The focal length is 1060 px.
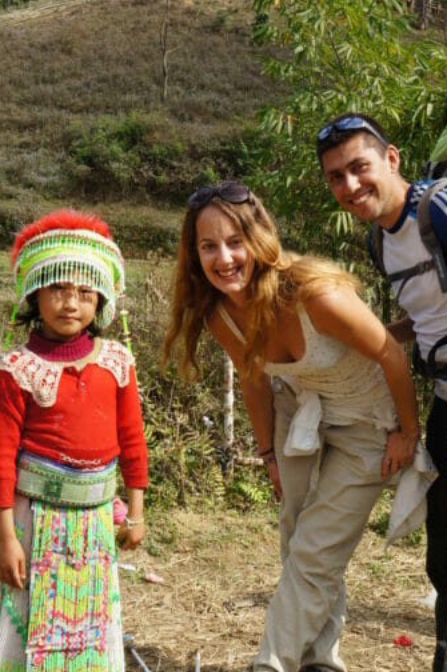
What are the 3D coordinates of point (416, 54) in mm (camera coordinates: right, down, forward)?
(1155, -1669, 6496)

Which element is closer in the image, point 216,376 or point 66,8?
point 216,376

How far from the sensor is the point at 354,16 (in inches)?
245

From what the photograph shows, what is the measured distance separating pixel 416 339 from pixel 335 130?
0.69 metres

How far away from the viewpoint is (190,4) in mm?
49626

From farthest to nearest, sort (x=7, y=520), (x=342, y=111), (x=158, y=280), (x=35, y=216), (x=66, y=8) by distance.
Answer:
(x=66, y=8), (x=35, y=216), (x=158, y=280), (x=342, y=111), (x=7, y=520)

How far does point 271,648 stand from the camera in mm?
3472

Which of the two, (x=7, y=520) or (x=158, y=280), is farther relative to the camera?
(x=158, y=280)

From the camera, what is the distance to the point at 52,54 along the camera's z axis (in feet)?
151

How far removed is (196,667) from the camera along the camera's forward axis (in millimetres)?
3861

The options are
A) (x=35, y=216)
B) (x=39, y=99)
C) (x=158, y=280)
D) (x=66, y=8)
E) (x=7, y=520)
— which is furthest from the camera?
(x=66, y=8)

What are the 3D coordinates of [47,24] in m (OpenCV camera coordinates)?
(-7.80, -13.76, 49.51)

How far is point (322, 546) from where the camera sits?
11.3 feet

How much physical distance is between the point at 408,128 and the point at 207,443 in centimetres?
235

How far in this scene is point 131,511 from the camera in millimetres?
3372

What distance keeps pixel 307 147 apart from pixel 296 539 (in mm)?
3722

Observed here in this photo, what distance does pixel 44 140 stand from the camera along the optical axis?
122 ft

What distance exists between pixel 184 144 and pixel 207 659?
31991 millimetres

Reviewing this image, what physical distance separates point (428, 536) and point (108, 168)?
3146cm

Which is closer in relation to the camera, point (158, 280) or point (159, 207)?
point (158, 280)

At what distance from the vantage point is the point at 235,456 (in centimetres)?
696

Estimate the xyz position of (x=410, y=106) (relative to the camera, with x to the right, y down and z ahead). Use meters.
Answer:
(1.04, -1.27, 6.02)

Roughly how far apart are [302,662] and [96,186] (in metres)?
31.6
